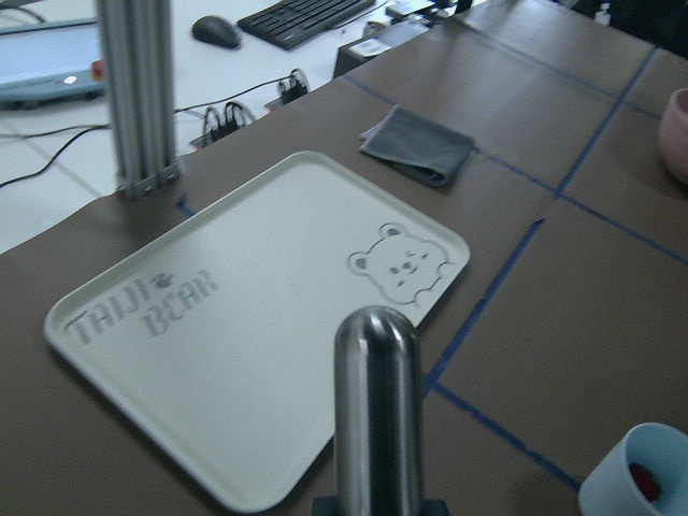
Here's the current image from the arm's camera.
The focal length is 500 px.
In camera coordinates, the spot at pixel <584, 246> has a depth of 61.6 centimetres.
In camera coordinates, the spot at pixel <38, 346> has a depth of 41.3 centimetres.
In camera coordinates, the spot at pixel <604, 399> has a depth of 47.5 centimetres.
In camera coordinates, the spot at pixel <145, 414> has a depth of 39.2 centimetres.
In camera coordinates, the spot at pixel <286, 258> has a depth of 52.0 centimetres.
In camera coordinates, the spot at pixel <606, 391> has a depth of 48.1 centimetres.
